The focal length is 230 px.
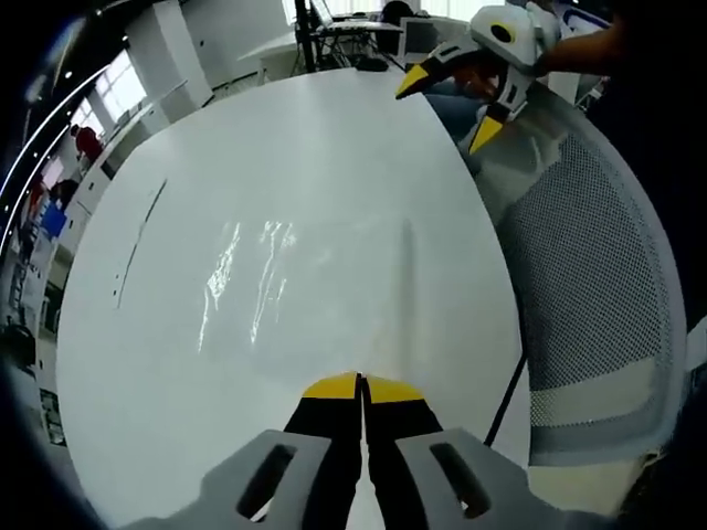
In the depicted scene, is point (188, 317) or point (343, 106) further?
point (343, 106)

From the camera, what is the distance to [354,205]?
0.879ft

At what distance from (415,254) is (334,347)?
12.1 cm

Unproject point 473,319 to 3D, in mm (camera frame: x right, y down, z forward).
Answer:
(108, 51, 198)

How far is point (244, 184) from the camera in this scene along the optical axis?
30.8 cm

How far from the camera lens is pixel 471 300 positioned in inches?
8.14

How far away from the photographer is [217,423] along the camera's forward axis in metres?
0.17

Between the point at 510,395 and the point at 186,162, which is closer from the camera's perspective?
the point at 510,395

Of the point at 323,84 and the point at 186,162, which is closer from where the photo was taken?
the point at 186,162

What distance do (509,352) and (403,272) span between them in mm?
136

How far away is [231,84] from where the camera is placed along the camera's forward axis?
9.392 ft

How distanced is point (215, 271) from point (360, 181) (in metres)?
0.21

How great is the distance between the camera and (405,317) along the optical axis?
0.21 metres

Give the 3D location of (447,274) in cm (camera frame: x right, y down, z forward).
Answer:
(8.8, 0.8, 22.1)

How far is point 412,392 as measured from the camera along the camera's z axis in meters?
0.09

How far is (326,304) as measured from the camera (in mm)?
218

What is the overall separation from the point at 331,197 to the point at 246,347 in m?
0.20

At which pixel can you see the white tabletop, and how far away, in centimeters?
[330, 145], 32.9 centimeters
